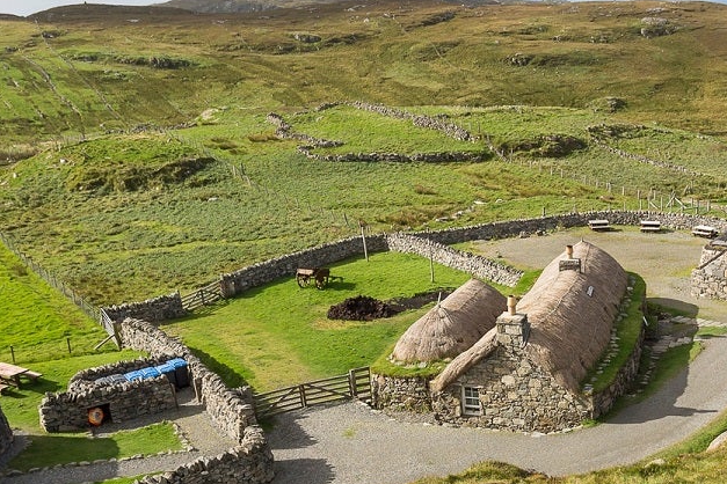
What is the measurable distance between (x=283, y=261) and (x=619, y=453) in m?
34.9

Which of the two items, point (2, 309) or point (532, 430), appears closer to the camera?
point (532, 430)

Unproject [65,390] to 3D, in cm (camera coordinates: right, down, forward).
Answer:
(-1268, 685, 3787)

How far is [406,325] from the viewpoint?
45.4 meters

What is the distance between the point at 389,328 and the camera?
45.2m

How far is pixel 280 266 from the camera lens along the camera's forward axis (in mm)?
58865

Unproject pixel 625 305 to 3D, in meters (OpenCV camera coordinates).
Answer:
(13.70, 3.21, 39.86)

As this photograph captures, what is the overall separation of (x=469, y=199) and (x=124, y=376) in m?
48.6

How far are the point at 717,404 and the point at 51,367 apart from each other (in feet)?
109

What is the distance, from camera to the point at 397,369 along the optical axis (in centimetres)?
3499

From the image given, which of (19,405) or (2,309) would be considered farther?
(2,309)

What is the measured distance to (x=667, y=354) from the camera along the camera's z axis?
37346 millimetres

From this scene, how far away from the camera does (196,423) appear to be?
36073mm

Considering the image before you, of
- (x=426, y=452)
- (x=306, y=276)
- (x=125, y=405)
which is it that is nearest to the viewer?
(x=426, y=452)

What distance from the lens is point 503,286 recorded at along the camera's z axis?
49.1m

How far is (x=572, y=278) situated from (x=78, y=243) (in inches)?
2015

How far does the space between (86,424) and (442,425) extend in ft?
50.3

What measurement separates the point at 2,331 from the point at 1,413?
57.6ft

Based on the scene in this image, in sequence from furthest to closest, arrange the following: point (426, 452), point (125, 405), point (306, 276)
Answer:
1. point (306, 276)
2. point (125, 405)
3. point (426, 452)

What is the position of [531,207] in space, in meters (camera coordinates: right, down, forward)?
(15.99, -3.12, 74.52)

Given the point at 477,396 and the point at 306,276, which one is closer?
the point at 477,396

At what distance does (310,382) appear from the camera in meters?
37.7

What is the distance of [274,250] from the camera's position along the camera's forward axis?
67.9 m
